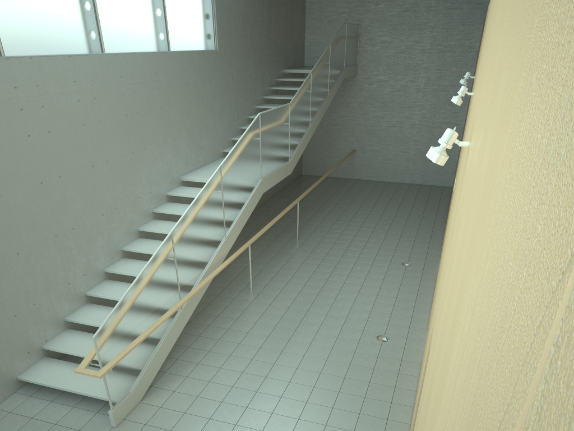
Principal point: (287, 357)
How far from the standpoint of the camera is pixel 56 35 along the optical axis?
555 cm

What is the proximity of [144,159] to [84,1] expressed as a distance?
206cm

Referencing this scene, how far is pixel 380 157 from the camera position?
14446 mm

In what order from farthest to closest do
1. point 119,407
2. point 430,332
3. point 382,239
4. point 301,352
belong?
point 382,239 > point 301,352 > point 119,407 > point 430,332

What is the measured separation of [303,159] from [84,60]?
10060 millimetres

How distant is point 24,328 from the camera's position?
19.2 feet

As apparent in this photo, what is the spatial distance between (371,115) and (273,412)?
11665 mm

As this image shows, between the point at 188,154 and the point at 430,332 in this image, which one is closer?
the point at 430,332

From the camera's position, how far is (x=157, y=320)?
5.64 m

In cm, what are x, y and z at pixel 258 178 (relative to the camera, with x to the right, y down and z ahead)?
(-48, -303, 804)

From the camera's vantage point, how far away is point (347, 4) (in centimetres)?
1270

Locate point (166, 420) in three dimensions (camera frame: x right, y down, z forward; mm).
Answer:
(-1376, 713, 5448)

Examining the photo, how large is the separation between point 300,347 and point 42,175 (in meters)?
3.86

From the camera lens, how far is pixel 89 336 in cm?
634

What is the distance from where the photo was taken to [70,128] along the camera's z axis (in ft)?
19.6

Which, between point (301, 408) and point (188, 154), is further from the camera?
point (188, 154)

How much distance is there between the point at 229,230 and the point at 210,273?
86 centimetres

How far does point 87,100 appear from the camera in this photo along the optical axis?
614 centimetres

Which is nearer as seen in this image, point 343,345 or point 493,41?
point 493,41

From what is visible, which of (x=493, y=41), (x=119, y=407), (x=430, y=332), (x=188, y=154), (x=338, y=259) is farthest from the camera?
(x=338, y=259)

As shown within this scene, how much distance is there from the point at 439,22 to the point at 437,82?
135 cm

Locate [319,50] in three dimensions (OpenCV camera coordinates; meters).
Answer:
(0.93, -8.69, 13.46)

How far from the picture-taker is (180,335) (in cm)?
701
